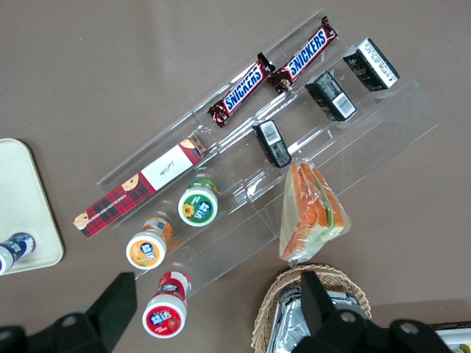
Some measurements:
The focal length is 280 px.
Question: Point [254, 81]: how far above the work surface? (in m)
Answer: 0.047

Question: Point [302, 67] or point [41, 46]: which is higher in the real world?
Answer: point [302, 67]

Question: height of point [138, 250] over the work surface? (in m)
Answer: 0.168

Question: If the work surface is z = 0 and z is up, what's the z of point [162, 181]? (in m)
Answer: 0.108

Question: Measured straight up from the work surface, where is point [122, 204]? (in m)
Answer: 0.108

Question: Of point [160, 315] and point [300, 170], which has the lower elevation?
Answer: point [300, 170]

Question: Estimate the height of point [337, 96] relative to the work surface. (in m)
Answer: 0.139

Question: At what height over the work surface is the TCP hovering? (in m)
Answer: 0.408

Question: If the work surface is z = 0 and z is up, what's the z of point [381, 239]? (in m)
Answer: 0.000

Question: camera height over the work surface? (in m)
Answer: 0.550

